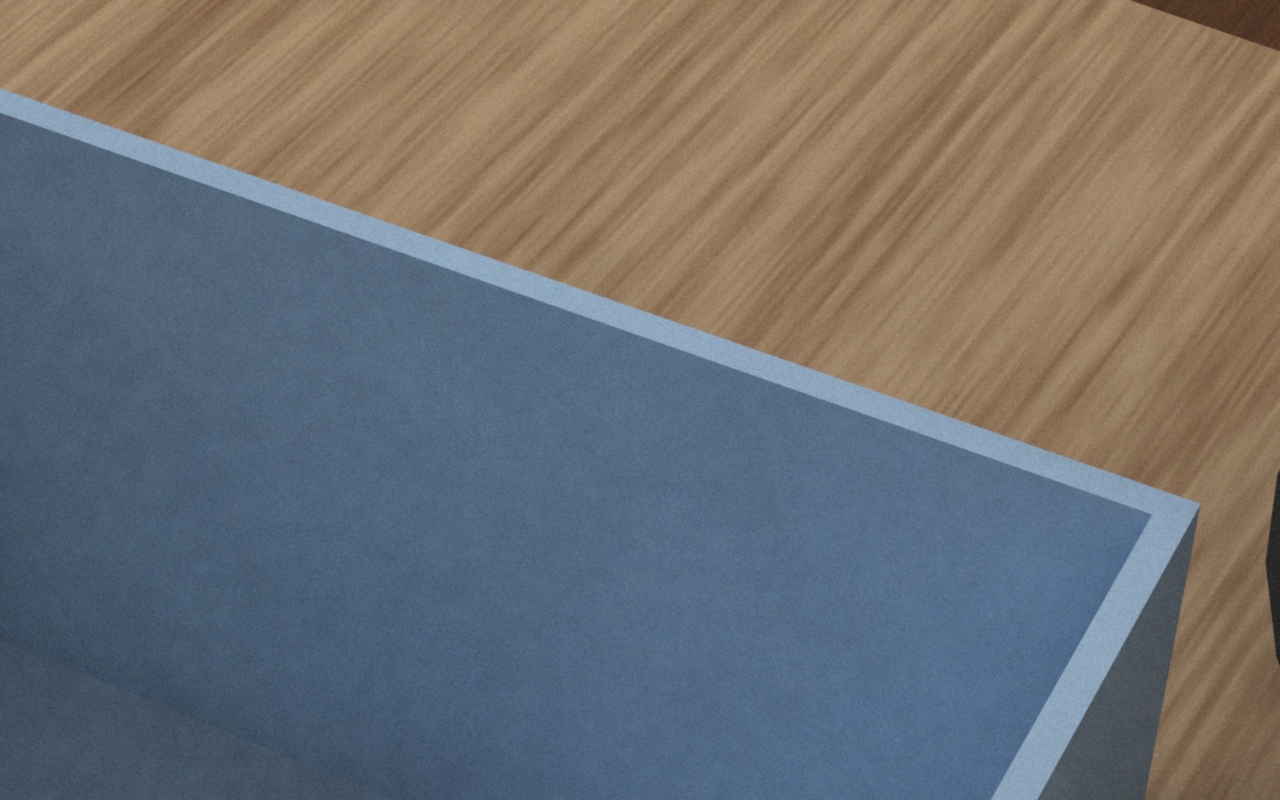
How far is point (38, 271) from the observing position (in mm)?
515

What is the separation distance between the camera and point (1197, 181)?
687 mm

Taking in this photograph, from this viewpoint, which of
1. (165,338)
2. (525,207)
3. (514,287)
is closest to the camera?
(514,287)

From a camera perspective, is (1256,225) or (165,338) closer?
(165,338)

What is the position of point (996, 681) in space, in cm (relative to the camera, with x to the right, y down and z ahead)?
(4.9, 3.9, 47.3)

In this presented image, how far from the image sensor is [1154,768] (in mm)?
569

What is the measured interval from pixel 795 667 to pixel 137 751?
0.421ft

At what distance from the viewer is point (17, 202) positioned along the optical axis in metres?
0.507

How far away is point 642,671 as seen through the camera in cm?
50.6

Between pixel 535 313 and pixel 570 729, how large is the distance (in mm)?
81

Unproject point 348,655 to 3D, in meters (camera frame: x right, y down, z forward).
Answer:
(-0.046, 0.040, 0.537)

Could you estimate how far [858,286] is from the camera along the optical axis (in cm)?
65.9

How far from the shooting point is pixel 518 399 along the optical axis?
0.483 m

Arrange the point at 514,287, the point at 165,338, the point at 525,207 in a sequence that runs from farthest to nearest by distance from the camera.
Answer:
1. the point at 525,207
2. the point at 165,338
3. the point at 514,287

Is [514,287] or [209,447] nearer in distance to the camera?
[514,287]

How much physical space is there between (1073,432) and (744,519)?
6.59 inches

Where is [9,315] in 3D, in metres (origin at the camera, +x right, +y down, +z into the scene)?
(-0.097, -0.013, 0.524)

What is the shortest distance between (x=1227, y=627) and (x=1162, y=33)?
176 millimetres

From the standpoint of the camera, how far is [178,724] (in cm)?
56.6

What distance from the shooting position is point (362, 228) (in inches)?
18.86

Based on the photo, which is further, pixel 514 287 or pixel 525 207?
pixel 525 207

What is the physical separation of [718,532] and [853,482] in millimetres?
27

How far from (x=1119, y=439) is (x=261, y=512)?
0.180 metres
